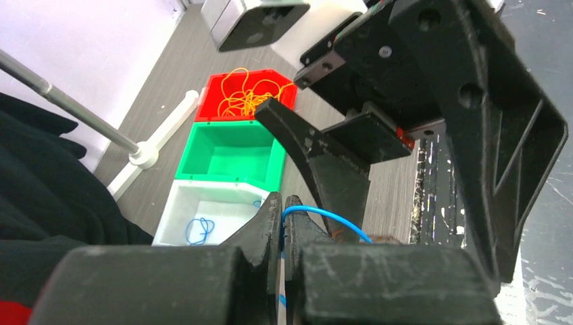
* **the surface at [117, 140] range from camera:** 56.7 cm
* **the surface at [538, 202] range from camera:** 41.6 cm
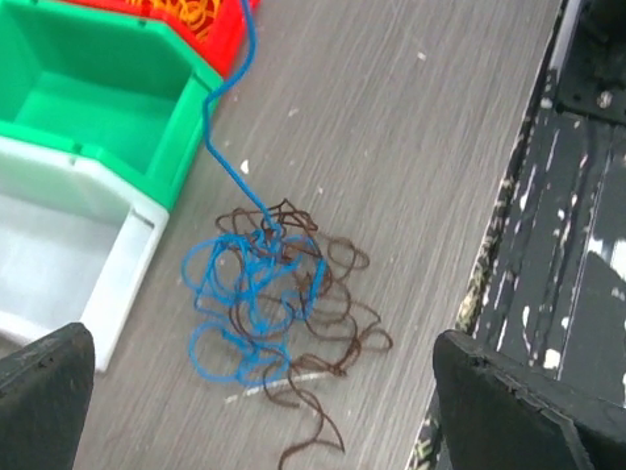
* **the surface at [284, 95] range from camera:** 48.4 cm
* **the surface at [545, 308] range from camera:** 40.9 cm
